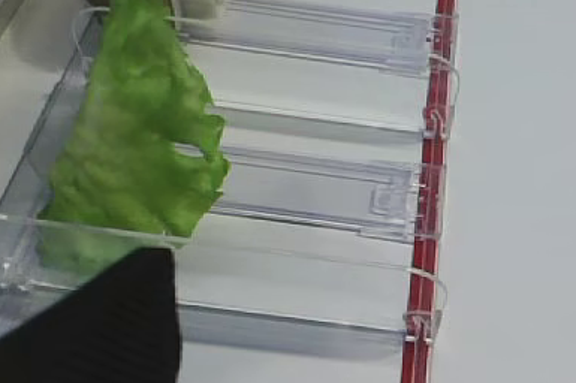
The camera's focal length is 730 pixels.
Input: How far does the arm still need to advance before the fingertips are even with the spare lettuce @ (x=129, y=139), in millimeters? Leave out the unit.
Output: 151
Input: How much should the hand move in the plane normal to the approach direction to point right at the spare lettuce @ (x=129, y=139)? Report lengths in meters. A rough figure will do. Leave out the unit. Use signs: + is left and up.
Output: +0.10, -0.03
